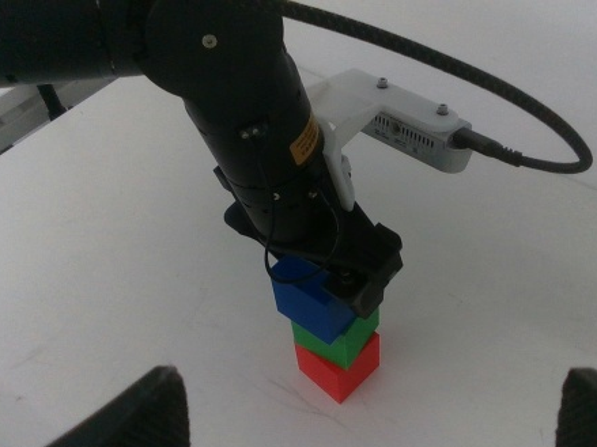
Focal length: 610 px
you're the gripper. is the green cube less than 8.8in from your fingertips?
Nope.

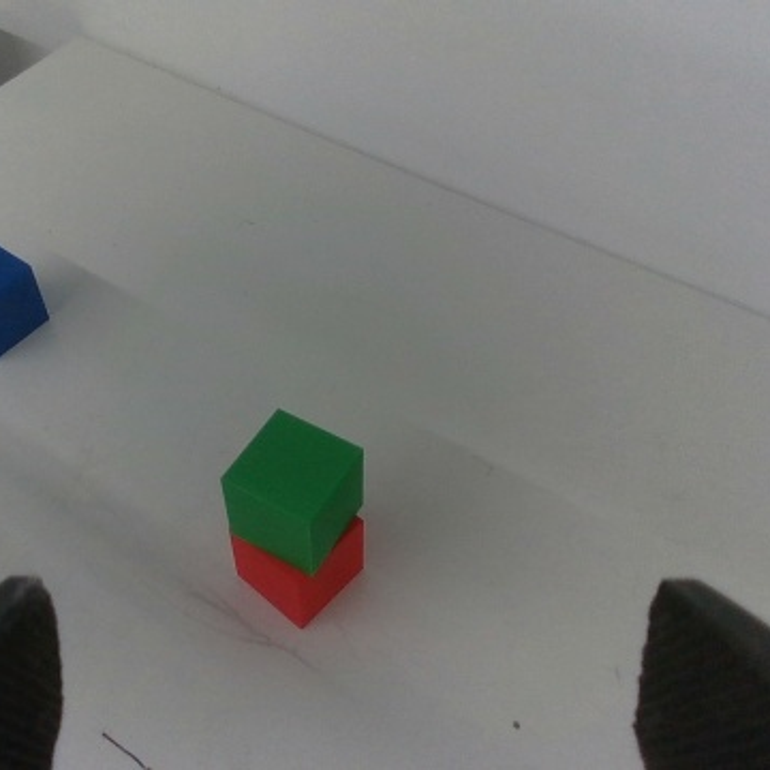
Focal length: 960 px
you're the gripper. is the red cube at x=298, y=591 less than 19in from your fingertips?
Yep.

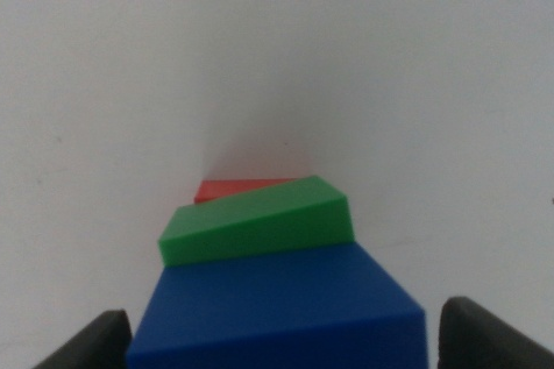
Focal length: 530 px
you're the gripper. is the blue cube less than 0.3in from your fingertips?
Nope.

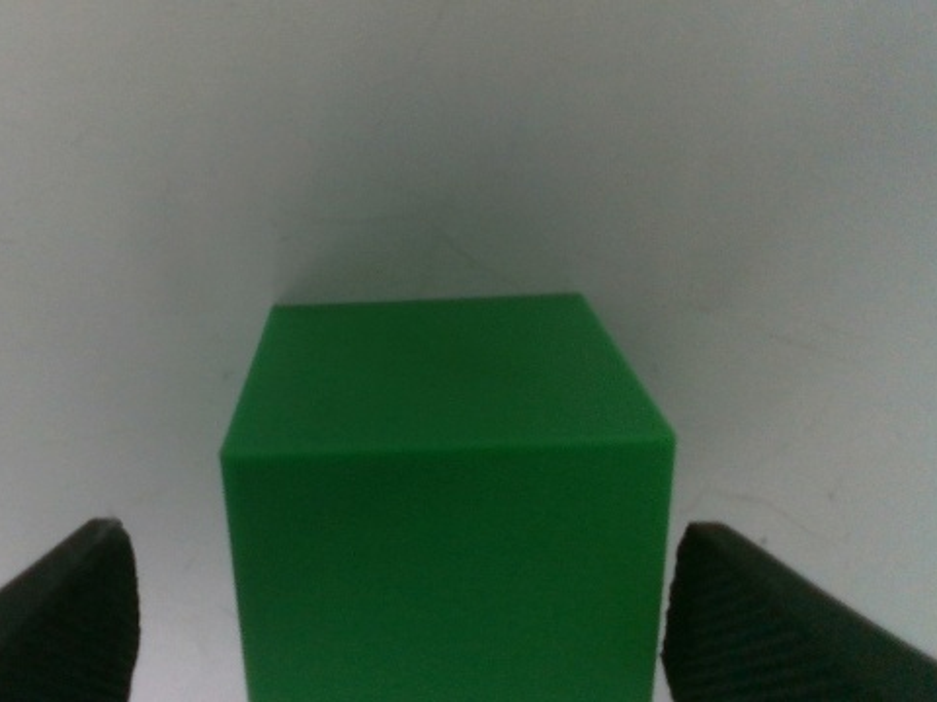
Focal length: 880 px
you're the gripper. is the green cube less than 0.9in from your fingertips?
Nope.

